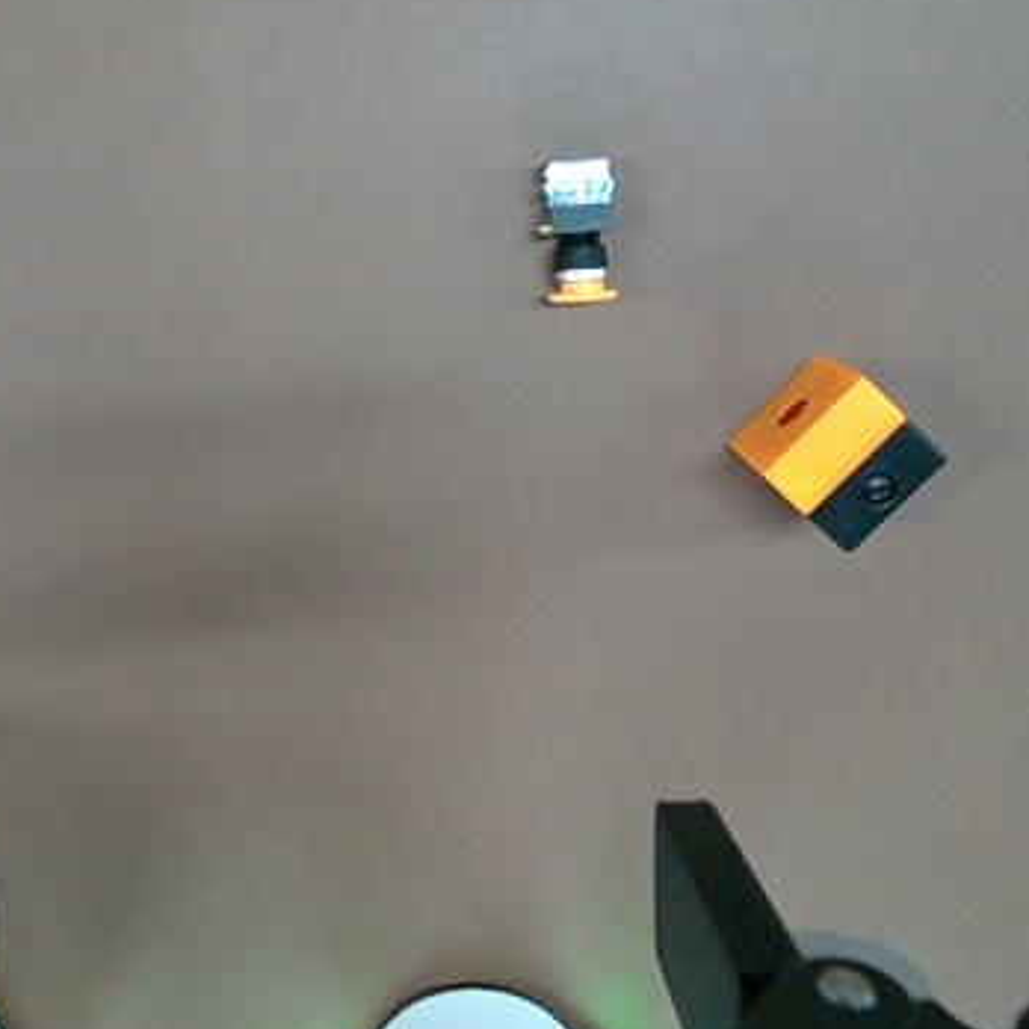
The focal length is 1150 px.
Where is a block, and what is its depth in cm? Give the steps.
Location: (832, 442)
Endpoints: (779, 391), (898, 510)
Apparent span = √((898 - 779)² + (510 - 391)²) = 168 px
Actual span ≈ 9.0 cm
Distance from the camera = focal length × actual span / apparent span = 1150 × 9.0 / 168 = 61.6 cm
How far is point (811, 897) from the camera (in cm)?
72.1
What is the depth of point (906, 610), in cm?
67.8
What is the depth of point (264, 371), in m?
0.665
